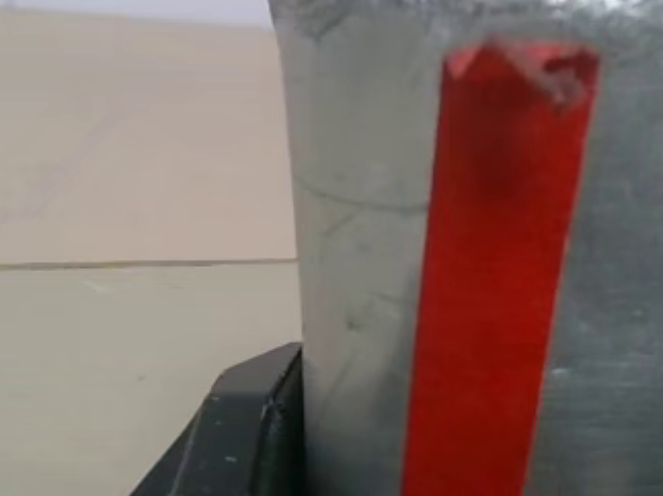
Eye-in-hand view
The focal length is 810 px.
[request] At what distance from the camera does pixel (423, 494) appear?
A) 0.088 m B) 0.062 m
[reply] B) 0.062 m
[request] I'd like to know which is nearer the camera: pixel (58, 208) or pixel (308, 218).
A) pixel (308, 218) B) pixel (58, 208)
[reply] A) pixel (308, 218)
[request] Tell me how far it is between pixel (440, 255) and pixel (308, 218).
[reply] 0.013 m
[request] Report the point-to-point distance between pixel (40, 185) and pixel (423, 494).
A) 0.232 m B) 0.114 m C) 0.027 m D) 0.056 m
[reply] A) 0.232 m
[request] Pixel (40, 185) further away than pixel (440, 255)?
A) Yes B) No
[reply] A) Yes
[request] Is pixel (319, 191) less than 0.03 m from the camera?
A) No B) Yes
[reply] A) No
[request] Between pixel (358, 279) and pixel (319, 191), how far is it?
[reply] 0.008 m
